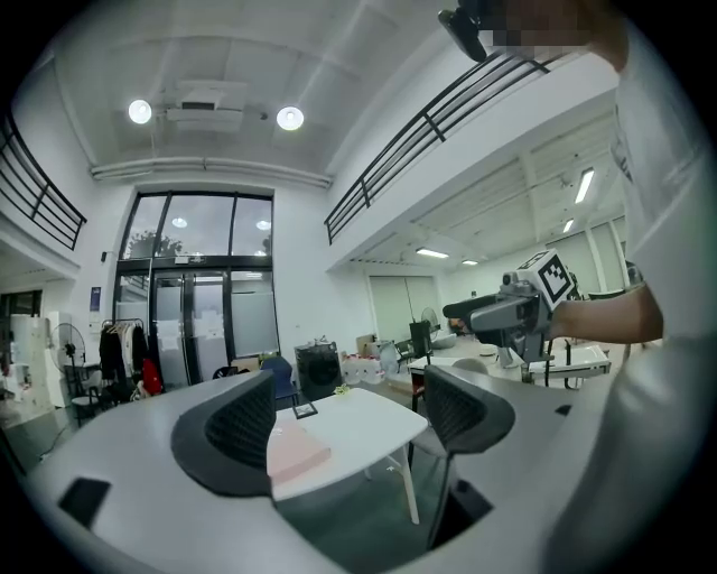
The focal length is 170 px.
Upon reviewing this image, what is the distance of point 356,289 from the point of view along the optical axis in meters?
4.273

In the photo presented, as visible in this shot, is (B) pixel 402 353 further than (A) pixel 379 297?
No

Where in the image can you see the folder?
[298, 448]

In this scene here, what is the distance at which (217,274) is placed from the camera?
9.540 feet

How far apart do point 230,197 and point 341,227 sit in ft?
9.406

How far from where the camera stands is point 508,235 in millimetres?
3458

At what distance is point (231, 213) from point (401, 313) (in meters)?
5.338

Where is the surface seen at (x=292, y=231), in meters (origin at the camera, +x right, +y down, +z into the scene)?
(-1.397, -1.295, 3.707)

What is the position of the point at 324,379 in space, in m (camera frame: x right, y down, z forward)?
(-0.454, 1.453, 2.454)

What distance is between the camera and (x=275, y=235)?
136.52 inches

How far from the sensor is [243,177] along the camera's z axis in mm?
3225

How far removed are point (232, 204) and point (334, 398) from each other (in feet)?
14.879

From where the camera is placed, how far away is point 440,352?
442.2cm

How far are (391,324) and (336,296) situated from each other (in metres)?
1.901

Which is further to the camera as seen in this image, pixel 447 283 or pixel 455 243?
pixel 447 283

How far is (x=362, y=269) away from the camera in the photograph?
451.9 centimetres

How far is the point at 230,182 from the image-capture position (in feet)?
9.927

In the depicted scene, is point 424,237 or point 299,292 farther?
point 299,292
